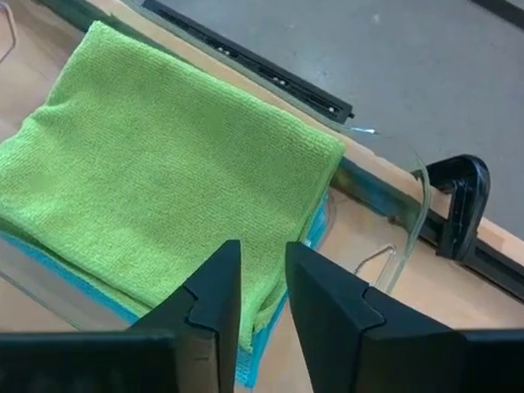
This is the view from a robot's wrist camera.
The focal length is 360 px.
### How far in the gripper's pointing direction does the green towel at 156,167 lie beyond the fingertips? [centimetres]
12.7 centimetres along the approach axis.

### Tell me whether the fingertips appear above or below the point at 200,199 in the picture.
In the picture, the fingertips are below the point at 200,199.

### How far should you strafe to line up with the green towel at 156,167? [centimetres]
Maybe 6.4 centimetres left.

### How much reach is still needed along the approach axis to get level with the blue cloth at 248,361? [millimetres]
61 millimetres in the pointing direction.

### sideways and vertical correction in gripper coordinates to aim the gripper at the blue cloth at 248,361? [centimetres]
The gripper should go 0.5 centimetres left and 10.6 centimetres down.

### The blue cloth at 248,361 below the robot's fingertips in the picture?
Yes.

